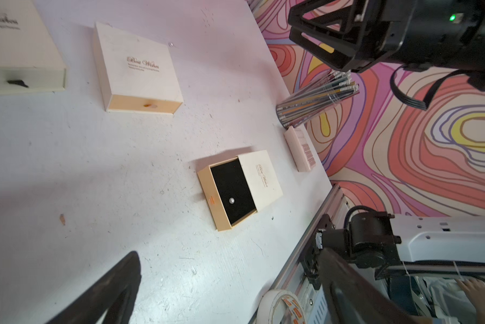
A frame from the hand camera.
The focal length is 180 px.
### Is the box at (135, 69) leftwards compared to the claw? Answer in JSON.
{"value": true}

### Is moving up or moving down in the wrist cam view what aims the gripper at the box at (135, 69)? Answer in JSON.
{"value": "up"}

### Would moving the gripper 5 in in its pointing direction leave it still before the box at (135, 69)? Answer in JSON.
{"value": true}

